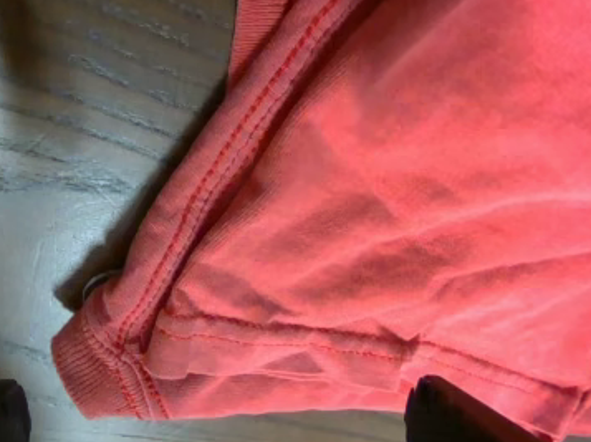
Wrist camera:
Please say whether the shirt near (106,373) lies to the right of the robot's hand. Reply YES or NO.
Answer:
NO.
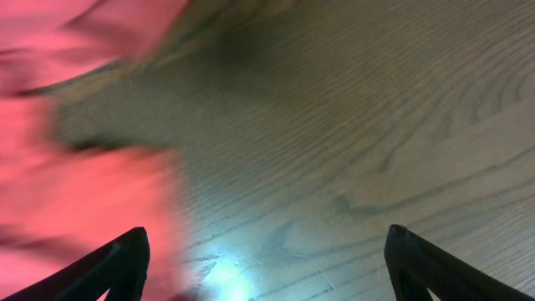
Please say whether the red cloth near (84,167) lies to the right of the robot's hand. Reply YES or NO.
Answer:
NO.
